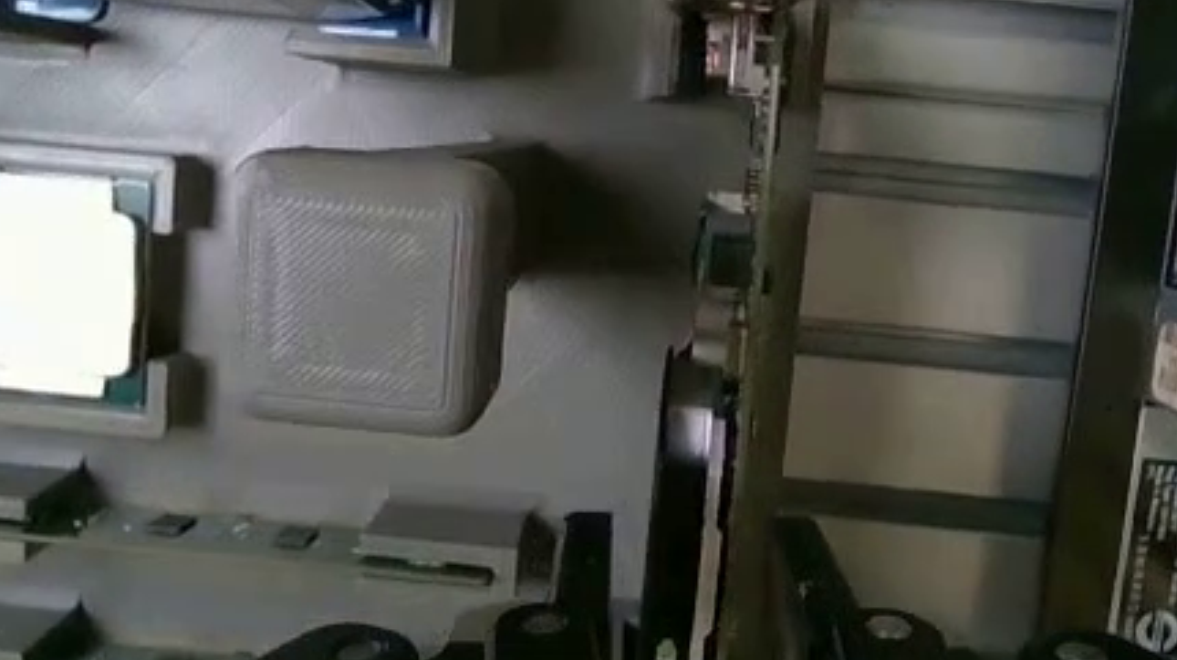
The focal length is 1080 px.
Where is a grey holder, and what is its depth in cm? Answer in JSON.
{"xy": [359, 291], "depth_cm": 11.0}
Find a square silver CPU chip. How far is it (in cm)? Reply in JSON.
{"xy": [47, 286], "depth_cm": 24.1}
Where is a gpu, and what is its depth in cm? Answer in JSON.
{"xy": [734, 319], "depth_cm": 17.9}
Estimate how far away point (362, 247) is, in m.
0.110
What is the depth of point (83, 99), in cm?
25.1
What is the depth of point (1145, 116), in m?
0.233
